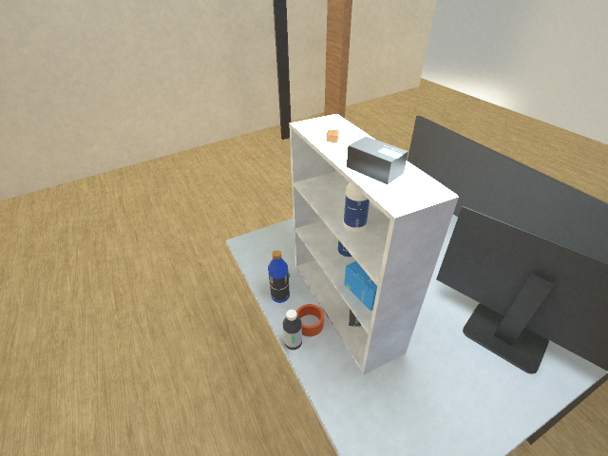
Input: Need depth of the box at (376, 160) from the camera.
Output: 69.0cm
Input: distance from the bottle at (293, 331) to the point at (382, 225)?
Output: 40.2cm
Input: Camera-to-bottle at (293, 331) range?
Output: 98.7cm
